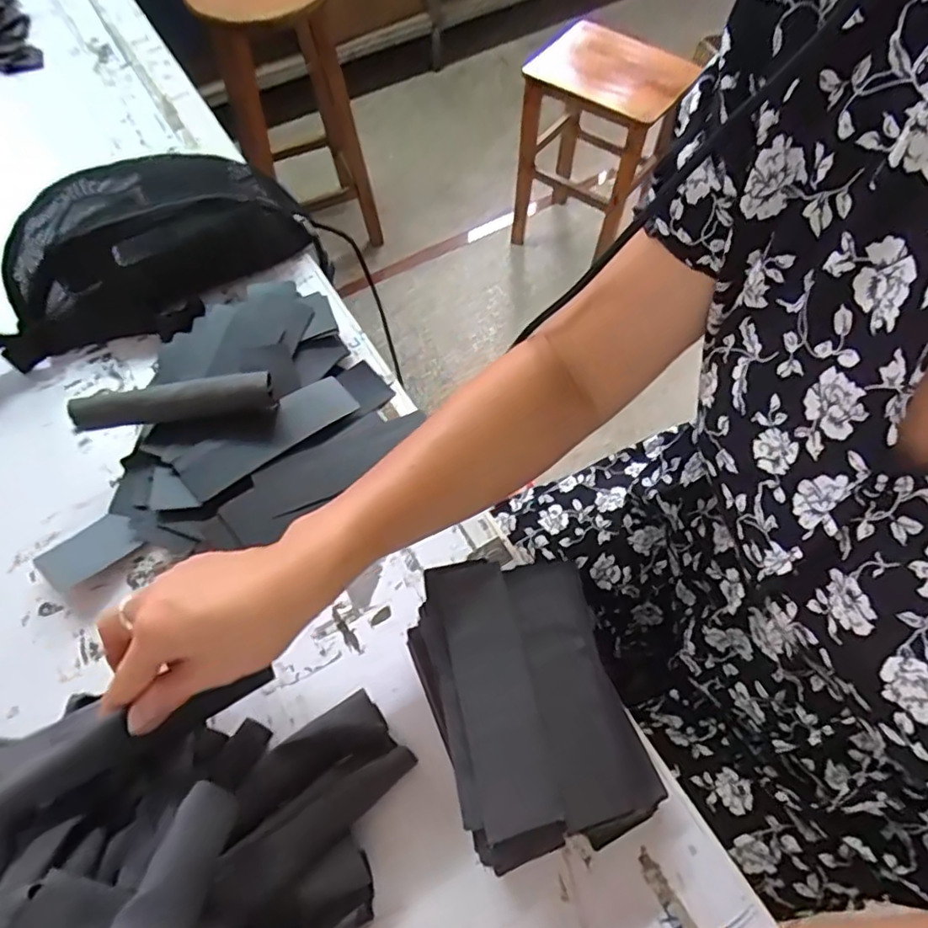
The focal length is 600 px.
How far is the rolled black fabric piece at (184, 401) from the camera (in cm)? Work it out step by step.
Endpoints: (69, 418), (271, 388)
Physical size ≈ 16.0 cm
Apparent size = sqrt((271 - 69)^2 + (418 - 388)^2) = 204 px
Distance from the camera = focal length * physical size / apparent size = 600 * 16.0 / 204 = 47.1 cm
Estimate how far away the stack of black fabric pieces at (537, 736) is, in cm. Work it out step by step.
Endpoints: (466, 561), (556, 851)
Physical size ≈ 19.3 cm
Apparent size = sqrt((556 - 466)^2 + (851 - 561)^2) = 304 px
Distance from the camera = focal length * physical size / apparent size = 600 * 19.3 / 304 = 38.1 cm
